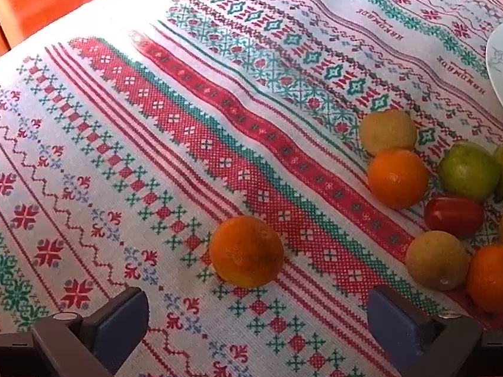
If one sentence says the red tomato at [455, 215] is not left of centre and another says the red tomato at [455, 215] is not right of centre, which sentence is wrong, the second or the first?
Answer:
The second.
If the picture were rotated 90 degrees to the right, would the orange at [247, 255] sit above or below the red tomato at [455, 215]?
Answer:
Above.
